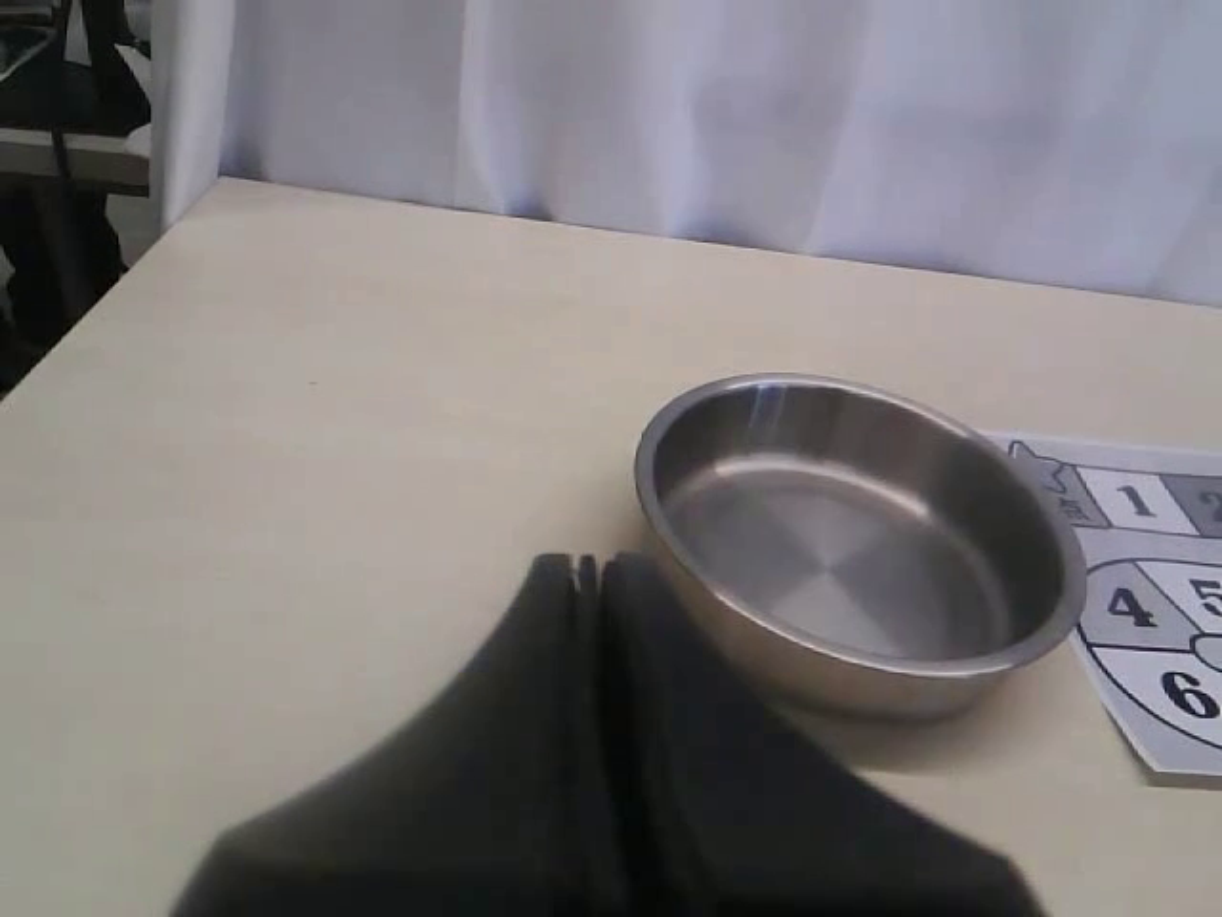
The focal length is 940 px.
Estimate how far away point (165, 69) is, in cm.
56.6
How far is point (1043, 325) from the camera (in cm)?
63.8
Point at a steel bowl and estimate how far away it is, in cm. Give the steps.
Position in the image: (659, 518)
Edges: (636, 483), (1076, 617)
Size in the image = √((1076 - 636)² + (617 - 483)²) = 460 px
Physical size ≈ 16.7 cm
Distance = focal length × physical size / size in the image = 940 × 16.7 / 460 = 34.1 cm
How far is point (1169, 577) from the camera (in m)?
0.432
